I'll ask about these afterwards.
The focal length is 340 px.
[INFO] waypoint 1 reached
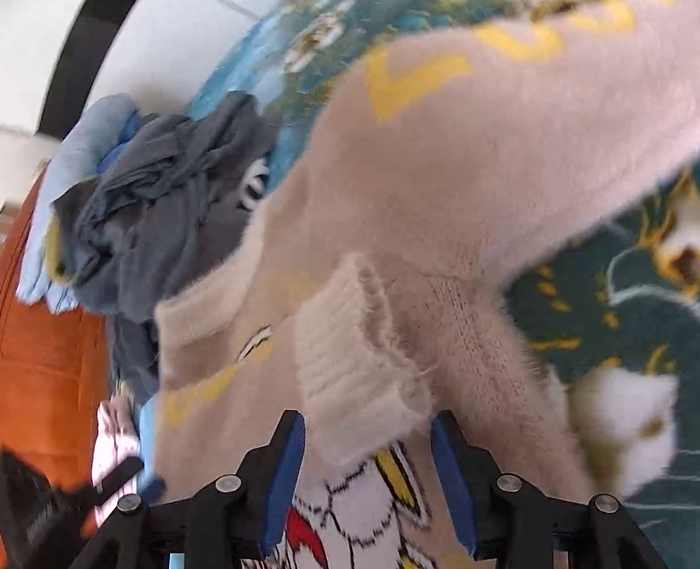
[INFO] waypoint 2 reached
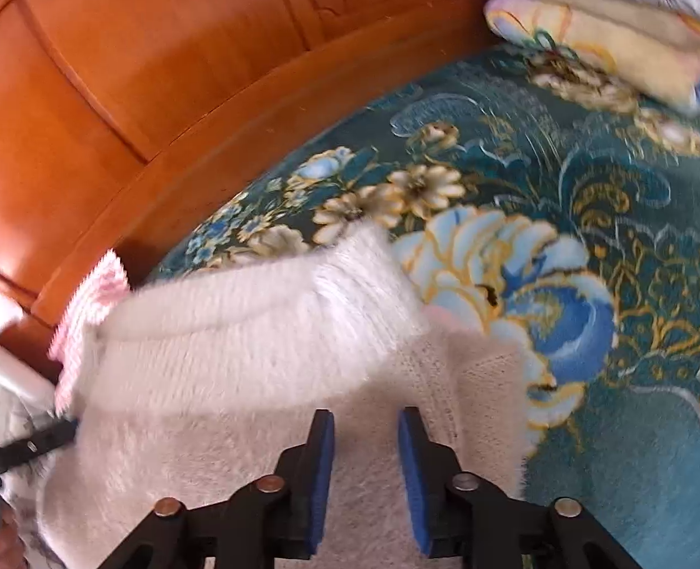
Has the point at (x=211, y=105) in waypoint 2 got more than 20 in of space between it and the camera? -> No
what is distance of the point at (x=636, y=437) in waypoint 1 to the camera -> Estimated at 3.0 in.
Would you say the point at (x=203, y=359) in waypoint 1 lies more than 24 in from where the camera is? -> No
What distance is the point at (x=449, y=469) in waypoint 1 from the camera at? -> It's roughly 3.3 in from the lens.
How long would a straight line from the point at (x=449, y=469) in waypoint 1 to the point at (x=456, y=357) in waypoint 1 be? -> It comes to 2.2 in.
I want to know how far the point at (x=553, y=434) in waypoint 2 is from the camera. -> It's about 6.1 in away.
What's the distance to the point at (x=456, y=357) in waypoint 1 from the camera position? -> Approximately 5.2 in.
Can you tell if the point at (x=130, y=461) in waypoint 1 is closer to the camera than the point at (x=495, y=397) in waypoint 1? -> No
